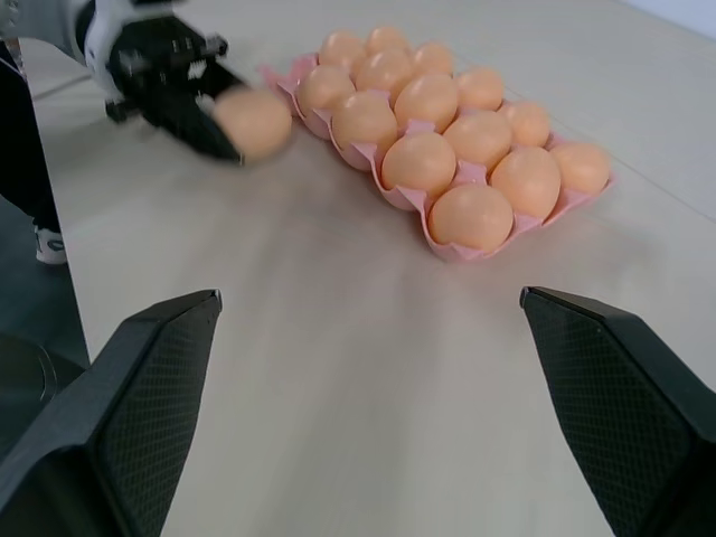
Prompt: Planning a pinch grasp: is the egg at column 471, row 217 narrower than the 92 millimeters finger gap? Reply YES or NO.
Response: YES

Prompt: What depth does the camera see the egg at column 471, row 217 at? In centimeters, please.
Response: 22.0 centimeters

